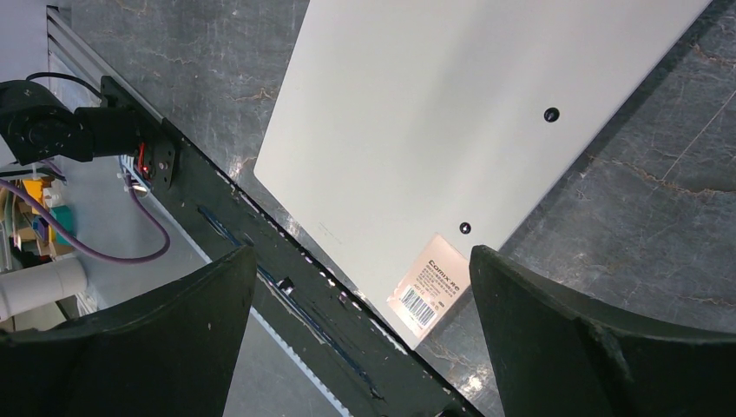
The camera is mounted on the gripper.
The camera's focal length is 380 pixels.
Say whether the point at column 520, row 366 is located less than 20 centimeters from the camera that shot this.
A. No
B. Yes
B

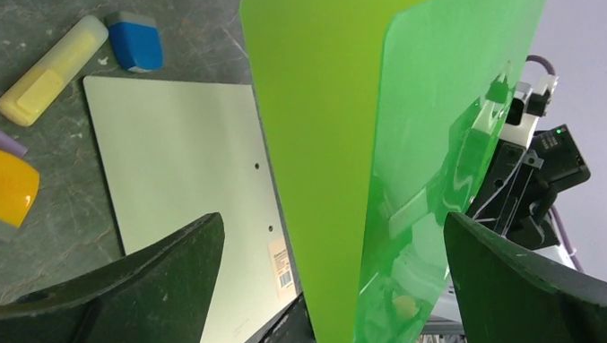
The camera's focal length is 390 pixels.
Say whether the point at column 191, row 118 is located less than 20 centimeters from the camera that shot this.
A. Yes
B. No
B

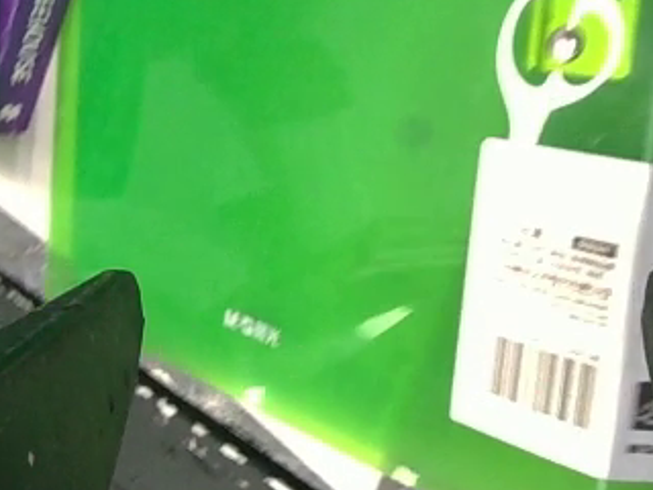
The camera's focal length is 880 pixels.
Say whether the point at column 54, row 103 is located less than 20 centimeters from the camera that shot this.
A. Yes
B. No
B

